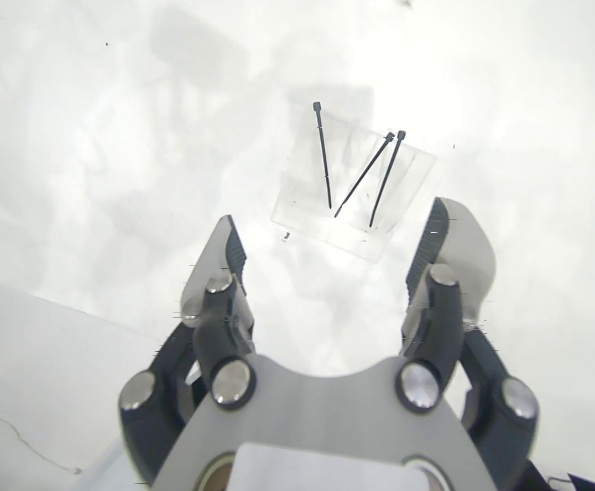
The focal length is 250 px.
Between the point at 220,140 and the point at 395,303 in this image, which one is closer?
the point at 220,140

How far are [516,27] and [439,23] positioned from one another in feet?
0.16

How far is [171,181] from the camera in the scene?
249 mm

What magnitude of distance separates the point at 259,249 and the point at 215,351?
0.19 metres

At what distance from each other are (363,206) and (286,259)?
0.10m

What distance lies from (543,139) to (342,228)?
0.559 feet

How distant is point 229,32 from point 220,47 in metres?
0.01

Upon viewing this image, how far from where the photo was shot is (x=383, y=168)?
0.628 feet

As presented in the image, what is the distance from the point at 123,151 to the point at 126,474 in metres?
0.36

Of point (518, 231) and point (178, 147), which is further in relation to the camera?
point (178, 147)

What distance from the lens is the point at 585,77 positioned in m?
0.13

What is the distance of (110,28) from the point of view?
0.19 meters

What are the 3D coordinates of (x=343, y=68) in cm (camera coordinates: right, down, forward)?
(3.5, -13.3, 16.4)

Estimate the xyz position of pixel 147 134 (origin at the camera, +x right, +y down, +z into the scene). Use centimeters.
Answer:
(-13.4, -10.3, 23.0)

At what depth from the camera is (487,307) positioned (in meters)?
0.23

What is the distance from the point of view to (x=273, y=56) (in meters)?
0.17

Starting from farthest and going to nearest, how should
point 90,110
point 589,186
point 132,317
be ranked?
point 132,317
point 90,110
point 589,186

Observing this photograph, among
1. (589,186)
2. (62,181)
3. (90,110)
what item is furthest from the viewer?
(62,181)

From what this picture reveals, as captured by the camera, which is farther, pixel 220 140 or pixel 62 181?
pixel 62 181

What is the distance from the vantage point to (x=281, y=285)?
0.28 metres

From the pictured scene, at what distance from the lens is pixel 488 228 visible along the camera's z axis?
0.637 ft

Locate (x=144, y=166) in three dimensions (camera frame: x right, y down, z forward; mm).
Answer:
(-145, -78, 248)

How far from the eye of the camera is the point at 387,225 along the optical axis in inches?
8.49
